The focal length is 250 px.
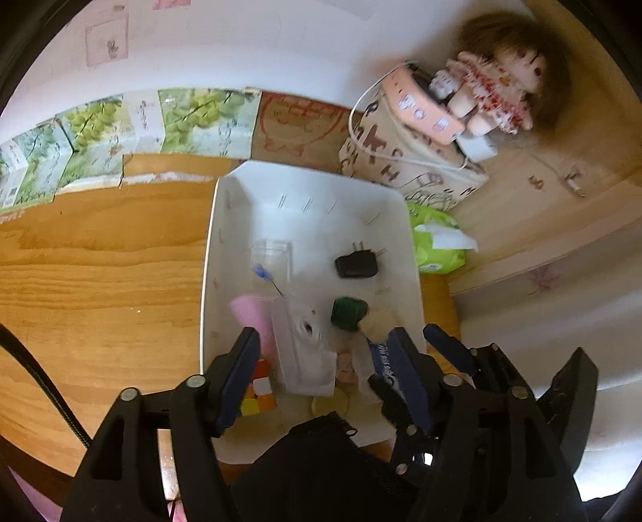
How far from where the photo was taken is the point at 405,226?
0.315m

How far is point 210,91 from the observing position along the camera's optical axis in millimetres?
255

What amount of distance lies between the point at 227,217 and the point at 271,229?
6.3 centimetres

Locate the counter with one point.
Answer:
[100,281]

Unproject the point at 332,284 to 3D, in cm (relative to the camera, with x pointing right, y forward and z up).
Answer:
(1.5, 34.5, -2.1)

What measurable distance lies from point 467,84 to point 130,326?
51.5 centimetres

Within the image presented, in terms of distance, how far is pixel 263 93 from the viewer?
0.286m

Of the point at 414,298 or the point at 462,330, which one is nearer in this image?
the point at 414,298

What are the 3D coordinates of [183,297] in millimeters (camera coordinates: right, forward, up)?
(-170, 268, -35)

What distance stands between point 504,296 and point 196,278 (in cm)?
47.5

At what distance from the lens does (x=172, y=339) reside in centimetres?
24.9

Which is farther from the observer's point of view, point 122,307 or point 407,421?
point 122,307

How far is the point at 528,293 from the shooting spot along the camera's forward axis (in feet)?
0.975

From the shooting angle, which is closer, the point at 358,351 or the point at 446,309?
the point at 358,351

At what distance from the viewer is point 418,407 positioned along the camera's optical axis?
0.232 feet

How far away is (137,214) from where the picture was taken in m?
0.269

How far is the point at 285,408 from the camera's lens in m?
0.267

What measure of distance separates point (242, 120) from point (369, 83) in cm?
20.5
